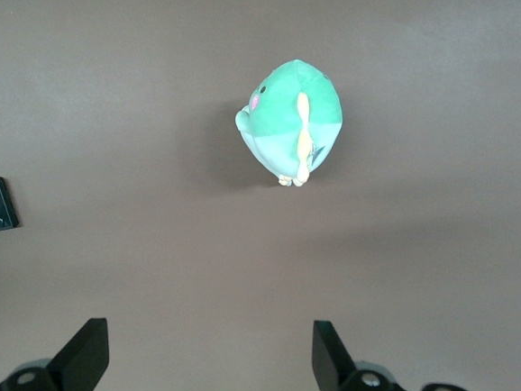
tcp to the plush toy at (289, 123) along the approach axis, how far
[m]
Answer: 0.21 m
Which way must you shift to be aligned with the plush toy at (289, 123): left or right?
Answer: right
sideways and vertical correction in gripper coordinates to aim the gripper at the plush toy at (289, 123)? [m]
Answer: 0.07 m right, 0.12 m up
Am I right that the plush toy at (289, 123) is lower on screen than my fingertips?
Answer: no
